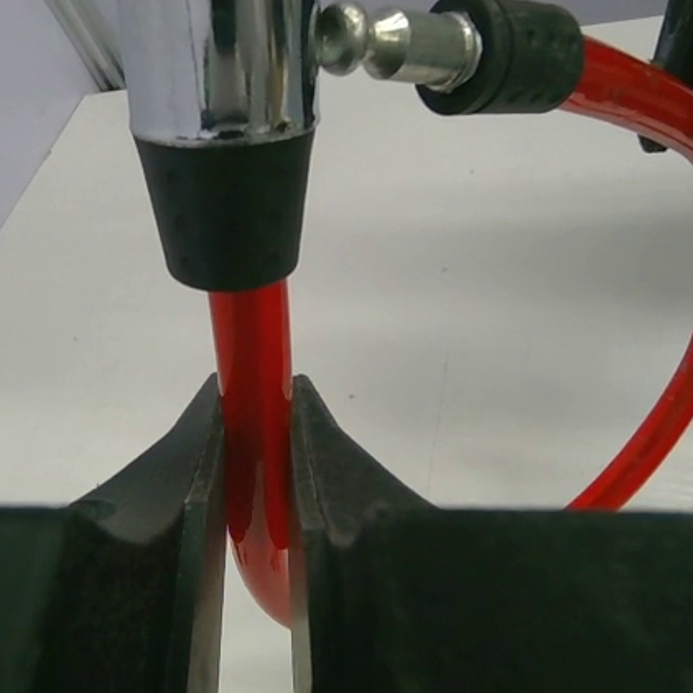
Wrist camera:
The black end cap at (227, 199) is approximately 20 mm in width.
